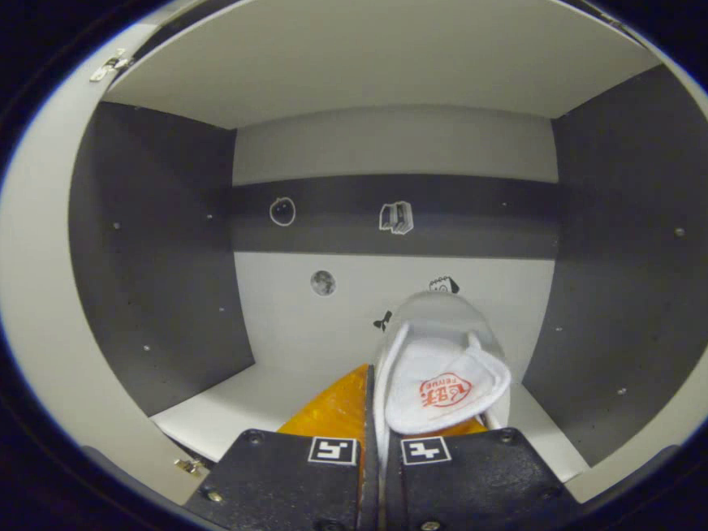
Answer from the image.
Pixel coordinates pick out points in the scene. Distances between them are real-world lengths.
Say how far the spot at (481, 97) is from the spot at (280, 353).
=> Straight line: 55.5 cm.
Estimate how far from the lens the spot at (481, 97) is.
=> The spot at (481, 97) sits about 23.3 cm away.
distance from camera to the spot at (280, 353)?
=> It's 44.0 cm away.
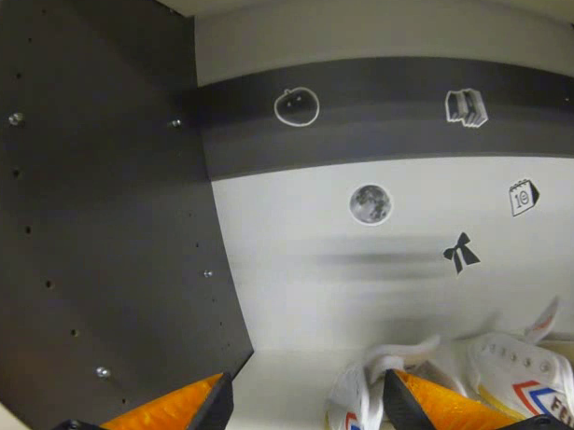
Say how far the spot at (483, 300) is from the spot at (241, 365).
=> Straight line: 29.1 cm.
Estimate how far from the lens the spot at (344, 236) is.
=> The spot at (344, 236) sits about 28.5 cm away.
distance from camera to the spot at (241, 365)?
=> It's 29.6 cm away.
